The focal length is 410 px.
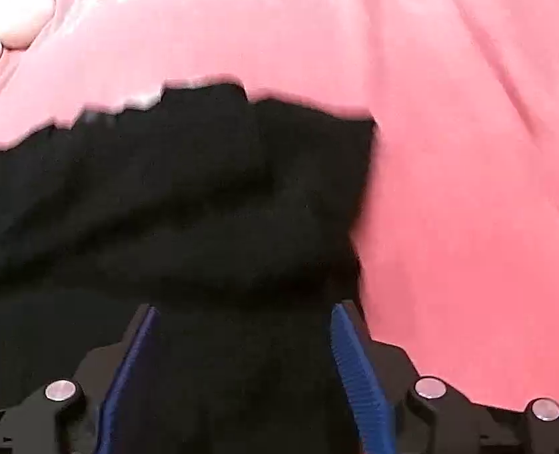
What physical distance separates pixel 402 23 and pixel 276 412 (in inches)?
14.54

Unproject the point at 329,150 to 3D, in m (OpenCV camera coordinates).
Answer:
(0.033, -0.050, 0.261)

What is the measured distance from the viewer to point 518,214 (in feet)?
0.763

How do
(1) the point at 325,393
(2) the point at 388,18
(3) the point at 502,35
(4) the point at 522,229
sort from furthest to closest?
1. (2) the point at 388,18
2. (3) the point at 502,35
3. (4) the point at 522,229
4. (1) the point at 325,393

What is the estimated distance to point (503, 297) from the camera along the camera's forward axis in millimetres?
206

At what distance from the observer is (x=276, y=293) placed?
0.698ft

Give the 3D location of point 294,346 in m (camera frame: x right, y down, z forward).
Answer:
(0.008, 0.060, 0.198)

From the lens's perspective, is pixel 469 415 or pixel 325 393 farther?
pixel 325 393

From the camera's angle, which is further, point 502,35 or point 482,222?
point 502,35

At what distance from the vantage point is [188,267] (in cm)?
22.8

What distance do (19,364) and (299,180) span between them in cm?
21.7

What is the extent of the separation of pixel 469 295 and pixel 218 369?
0.142 m

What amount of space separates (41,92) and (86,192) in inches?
11.95

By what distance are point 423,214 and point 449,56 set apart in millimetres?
176

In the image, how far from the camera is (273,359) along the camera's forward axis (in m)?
0.196

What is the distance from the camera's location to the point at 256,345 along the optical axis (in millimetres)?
201

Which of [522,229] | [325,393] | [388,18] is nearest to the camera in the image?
[325,393]

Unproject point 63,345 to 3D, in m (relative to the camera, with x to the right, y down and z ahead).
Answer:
(-0.131, 0.075, 0.219)

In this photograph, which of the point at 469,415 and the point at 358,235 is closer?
the point at 469,415

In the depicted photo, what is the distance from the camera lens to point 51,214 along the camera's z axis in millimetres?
275

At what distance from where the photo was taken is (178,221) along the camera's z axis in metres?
0.247

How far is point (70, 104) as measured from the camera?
400mm

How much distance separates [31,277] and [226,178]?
15.8 centimetres
